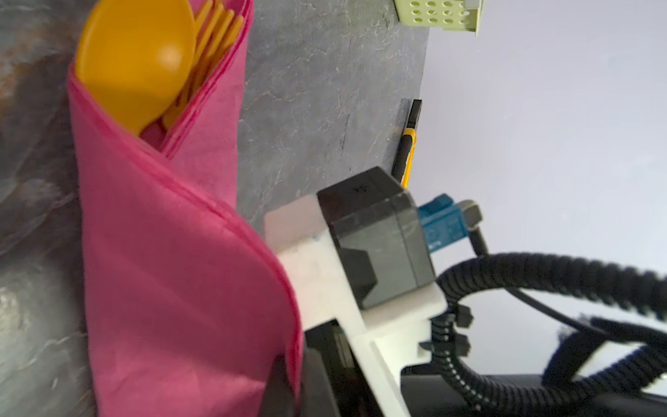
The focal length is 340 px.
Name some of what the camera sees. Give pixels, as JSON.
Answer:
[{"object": "pink paper napkin", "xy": [167, 276]}]

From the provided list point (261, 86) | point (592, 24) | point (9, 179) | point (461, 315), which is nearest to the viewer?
point (9, 179)

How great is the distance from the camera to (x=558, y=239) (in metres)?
0.645

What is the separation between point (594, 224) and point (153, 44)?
28.11 inches

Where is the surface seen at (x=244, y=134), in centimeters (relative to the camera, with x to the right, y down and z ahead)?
(-4.6, -3.5, 16.5)

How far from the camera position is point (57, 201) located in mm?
90

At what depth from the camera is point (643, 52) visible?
547mm

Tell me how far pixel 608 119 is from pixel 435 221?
0.626 meters

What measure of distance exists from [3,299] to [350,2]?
264 mm

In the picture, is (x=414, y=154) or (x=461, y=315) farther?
(x=414, y=154)

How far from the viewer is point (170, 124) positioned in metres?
0.109

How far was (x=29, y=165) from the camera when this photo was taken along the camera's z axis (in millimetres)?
81

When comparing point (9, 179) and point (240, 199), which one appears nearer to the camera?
point (9, 179)

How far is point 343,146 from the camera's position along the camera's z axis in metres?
0.301

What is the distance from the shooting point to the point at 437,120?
2.147 ft

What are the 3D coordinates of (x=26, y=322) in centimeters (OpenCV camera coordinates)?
(-8.9, 3.1, 9.0)

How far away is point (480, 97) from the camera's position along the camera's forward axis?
0.625 metres

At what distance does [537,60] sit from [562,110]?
0.281 ft
